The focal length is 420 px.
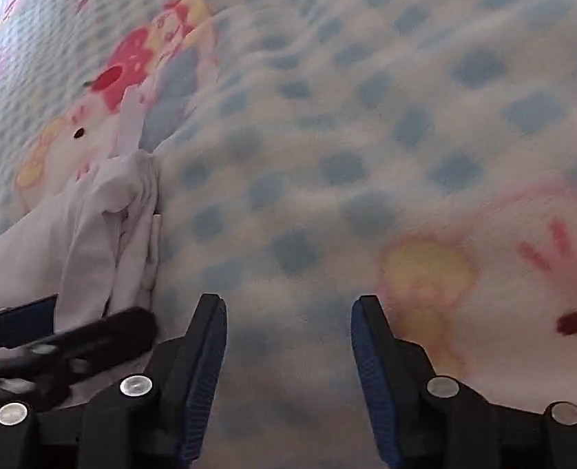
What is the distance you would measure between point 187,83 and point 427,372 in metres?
0.22

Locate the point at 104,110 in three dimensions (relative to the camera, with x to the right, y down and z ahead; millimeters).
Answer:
(-147, -97, 306)

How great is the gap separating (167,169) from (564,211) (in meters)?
0.17

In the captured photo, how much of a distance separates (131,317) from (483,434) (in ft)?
0.42

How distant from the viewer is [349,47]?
178 mm

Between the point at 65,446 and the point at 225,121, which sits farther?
the point at 225,121

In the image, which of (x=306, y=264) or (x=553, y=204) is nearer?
(x=553, y=204)

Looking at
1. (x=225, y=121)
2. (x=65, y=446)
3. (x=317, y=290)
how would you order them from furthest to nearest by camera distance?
1. (x=225, y=121)
2. (x=317, y=290)
3. (x=65, y=446)

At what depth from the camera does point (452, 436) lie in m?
0.07

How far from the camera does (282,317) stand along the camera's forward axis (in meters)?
0.14

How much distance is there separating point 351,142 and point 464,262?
0.07 m

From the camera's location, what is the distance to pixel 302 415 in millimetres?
136

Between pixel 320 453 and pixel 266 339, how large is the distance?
0.148 feet

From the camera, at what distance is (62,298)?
6.92 inches

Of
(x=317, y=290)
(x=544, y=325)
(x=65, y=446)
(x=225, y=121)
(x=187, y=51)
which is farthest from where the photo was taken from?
(x=187, y=51)

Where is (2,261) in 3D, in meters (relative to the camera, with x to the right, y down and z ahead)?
(-0.179, 0.020, 0.223)

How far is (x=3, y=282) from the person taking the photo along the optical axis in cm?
21.4

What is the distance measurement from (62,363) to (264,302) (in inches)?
2.91

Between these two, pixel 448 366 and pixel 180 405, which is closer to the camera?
pixel 180 405

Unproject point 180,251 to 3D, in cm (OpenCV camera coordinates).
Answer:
(-4.6, 0.8, 17.7)

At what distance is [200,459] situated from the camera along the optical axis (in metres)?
0.15

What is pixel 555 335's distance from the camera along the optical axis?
3.75 inches

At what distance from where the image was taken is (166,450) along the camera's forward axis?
0.226ft
